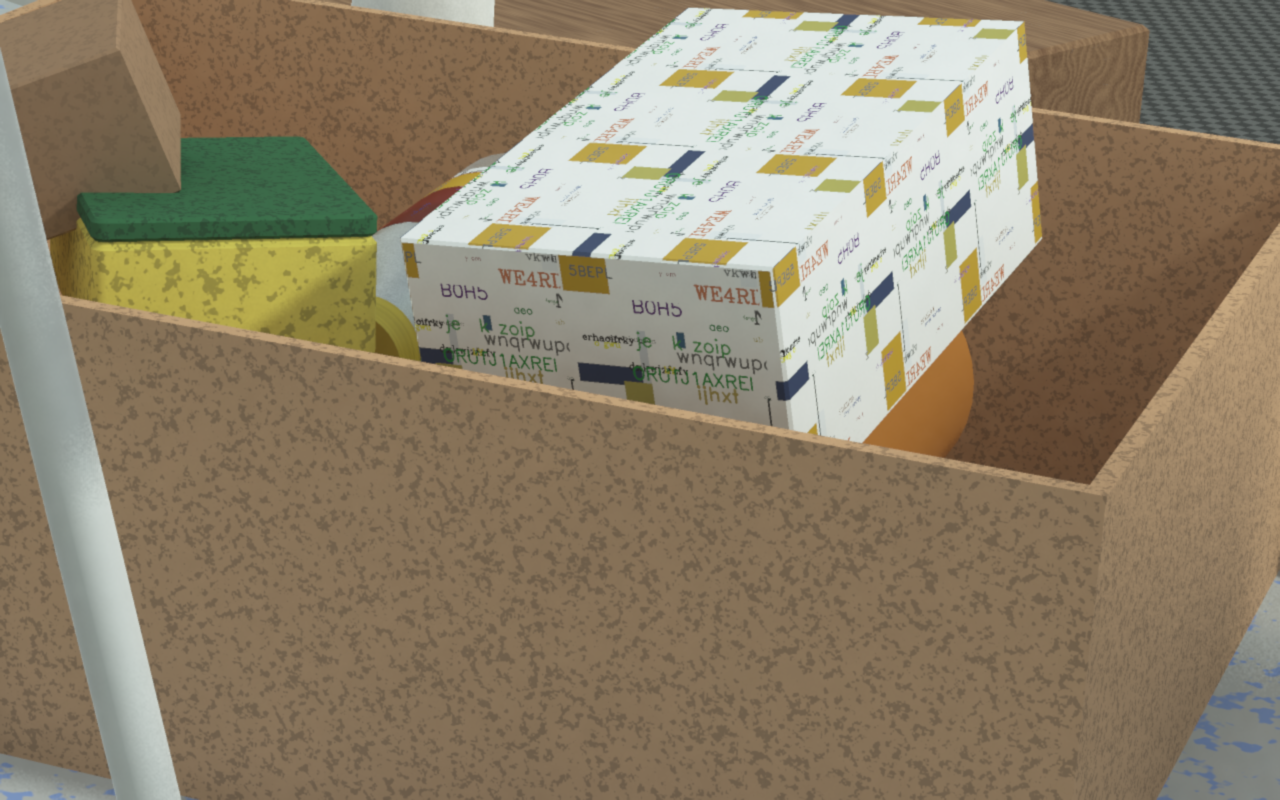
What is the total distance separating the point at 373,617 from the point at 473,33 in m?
0.319

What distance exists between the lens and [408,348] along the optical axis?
93.9cm

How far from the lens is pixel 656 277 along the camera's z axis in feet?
2.565

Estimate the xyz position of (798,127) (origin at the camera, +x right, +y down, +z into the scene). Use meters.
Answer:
(0.039, -0.067, 0.843)

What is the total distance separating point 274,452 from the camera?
786 millimetres

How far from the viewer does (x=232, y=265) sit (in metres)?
0.868

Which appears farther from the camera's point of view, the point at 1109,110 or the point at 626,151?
the point at 1109,110

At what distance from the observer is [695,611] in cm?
76.0

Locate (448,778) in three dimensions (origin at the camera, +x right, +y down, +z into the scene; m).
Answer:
(-0.045, 0.088, 0.796)

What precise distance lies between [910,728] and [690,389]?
0.098 m

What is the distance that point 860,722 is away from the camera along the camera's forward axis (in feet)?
2.472

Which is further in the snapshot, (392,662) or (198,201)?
(198,201)

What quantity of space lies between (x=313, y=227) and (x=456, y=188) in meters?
0.135

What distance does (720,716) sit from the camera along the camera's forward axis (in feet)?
2.511

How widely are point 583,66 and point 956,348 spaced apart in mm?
173

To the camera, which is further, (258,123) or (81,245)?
(258,123)

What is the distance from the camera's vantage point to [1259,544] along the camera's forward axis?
0.951 meters
